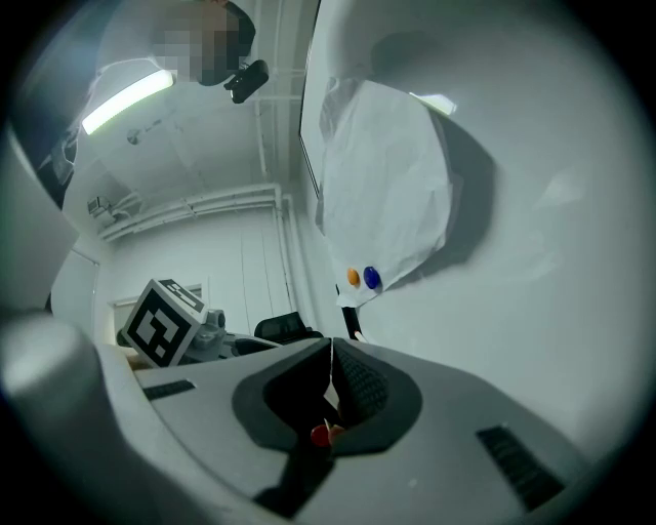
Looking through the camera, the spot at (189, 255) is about 1.7 meters away.
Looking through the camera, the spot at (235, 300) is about 1.7 meters away.
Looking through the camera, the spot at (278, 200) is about 2.1 meters away.
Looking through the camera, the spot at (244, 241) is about 2.0 meters away.
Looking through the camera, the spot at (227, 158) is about 1.9 meters away.
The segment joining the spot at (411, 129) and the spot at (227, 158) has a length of 2.9 meters.
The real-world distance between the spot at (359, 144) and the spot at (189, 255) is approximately 2.6 meters.
